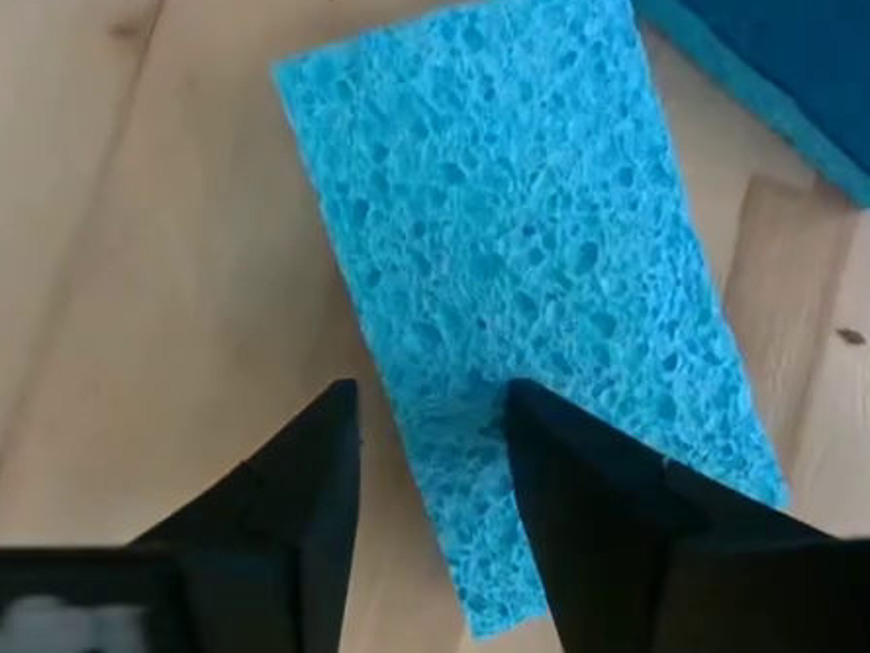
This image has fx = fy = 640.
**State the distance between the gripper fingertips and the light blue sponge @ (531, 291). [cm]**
2.5 centimetres

